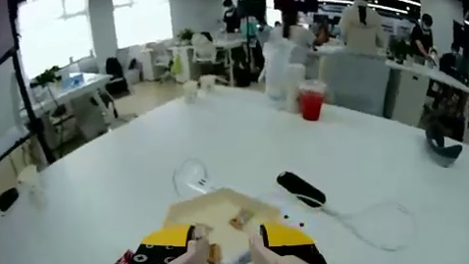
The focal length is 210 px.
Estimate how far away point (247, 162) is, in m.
0.505
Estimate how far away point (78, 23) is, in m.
3.257
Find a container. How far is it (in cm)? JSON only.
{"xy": [313, 88], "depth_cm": 63.0}
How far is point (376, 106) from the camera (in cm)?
109.8
